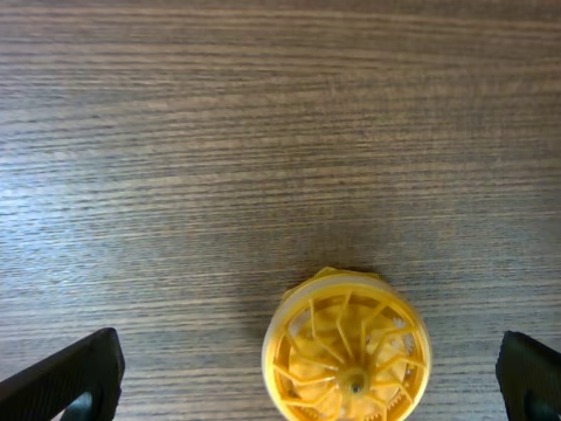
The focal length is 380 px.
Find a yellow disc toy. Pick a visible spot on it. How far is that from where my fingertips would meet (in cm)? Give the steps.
Where the fingertips would meet: pixel (312, 348), depth ≈ 9.5 cm
Yellow disc toy: pixel (346, 349), depth ≈ 10.9 cm
Ahead = object depth − fingertip depth = 10.9 − 9.5 = 1.4 cm
Right of the fingertips ≈ 1.0 cm
Down from the fingertips ≈ 0.5 cm
Straight-line distance = √(ahead² + right² + down²) = √(1.4² + 1.0² + 0.5²) = 1.8 cm
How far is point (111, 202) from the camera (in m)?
0.136
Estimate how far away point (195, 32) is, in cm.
13.5
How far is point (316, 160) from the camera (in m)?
0.137
